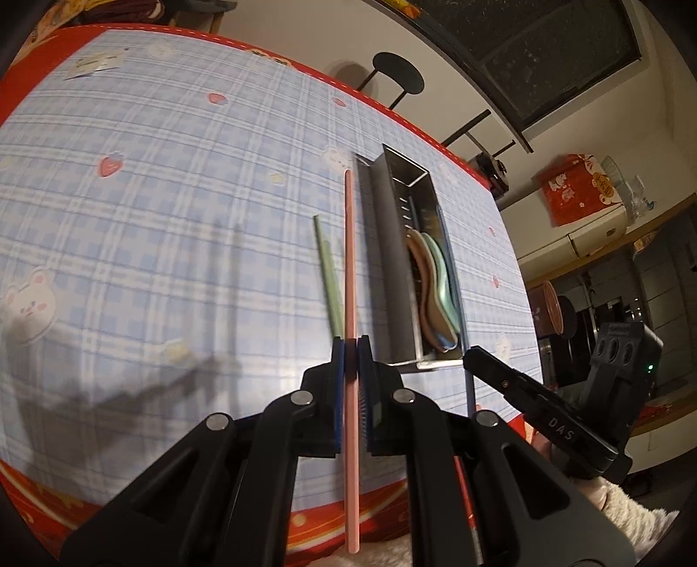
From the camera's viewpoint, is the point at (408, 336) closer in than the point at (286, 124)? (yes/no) Yes.
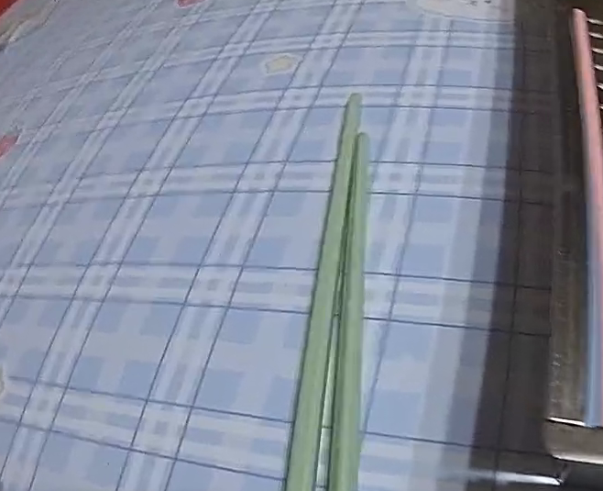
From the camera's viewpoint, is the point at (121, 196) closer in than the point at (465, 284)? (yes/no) No.
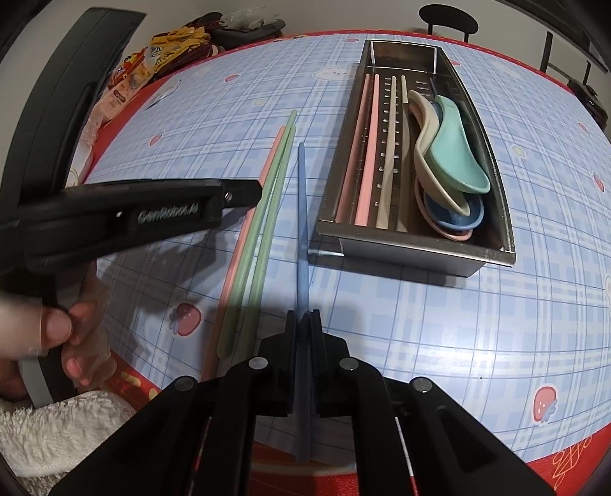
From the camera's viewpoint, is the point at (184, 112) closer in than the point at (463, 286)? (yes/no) No.
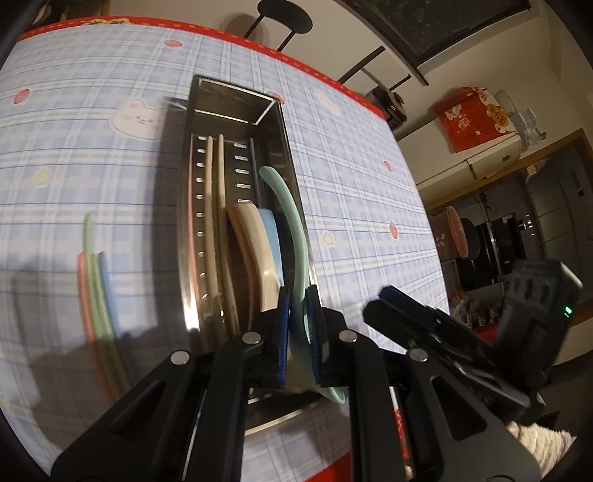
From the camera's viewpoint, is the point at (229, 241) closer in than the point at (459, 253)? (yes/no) Yes.
